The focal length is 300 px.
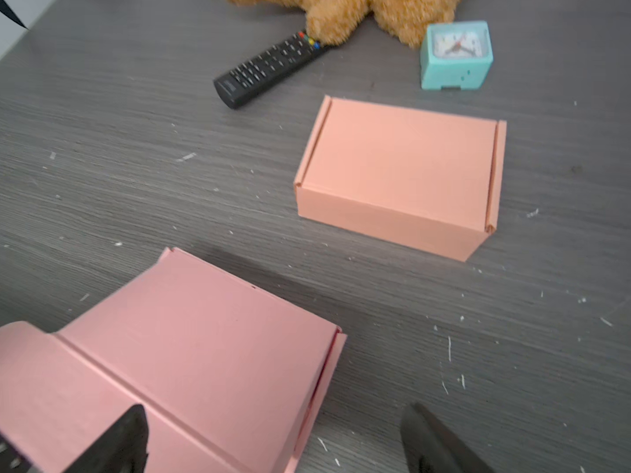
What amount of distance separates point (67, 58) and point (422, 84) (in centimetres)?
52.4

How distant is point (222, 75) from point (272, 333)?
0.300m

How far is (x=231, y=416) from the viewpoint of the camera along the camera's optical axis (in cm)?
14.1

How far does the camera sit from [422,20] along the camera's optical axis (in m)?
0.355

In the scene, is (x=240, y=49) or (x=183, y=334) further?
(x=240, y=49)

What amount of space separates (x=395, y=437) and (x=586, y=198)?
24.7cm

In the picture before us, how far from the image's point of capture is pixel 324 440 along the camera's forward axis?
8.16 inches

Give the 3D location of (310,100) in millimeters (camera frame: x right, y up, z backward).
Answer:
(-9, 149, -355)

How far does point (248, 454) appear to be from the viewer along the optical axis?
13.0 cm

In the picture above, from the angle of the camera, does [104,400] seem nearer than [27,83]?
Yes

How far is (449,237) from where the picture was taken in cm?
24.4

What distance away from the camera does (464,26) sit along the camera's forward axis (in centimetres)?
34.7

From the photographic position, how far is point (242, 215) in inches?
11.47

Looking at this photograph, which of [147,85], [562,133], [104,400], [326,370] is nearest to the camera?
[104,400]

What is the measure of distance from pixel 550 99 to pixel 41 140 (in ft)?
1.963

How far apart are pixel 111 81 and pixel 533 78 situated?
52.3 centimetres

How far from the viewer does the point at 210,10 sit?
45.2 cm

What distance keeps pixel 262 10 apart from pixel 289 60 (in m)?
0.148

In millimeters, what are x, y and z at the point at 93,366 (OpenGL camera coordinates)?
(-118, -65, -141)

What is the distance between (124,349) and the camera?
0.504 feet

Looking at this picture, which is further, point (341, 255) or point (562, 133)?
point (562, 133)

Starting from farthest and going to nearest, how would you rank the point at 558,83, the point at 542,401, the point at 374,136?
the point at 558,83 → the point at 374,136 → the point at 542,401

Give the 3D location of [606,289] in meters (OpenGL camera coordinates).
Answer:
(0.215, -0.038, -0.250)
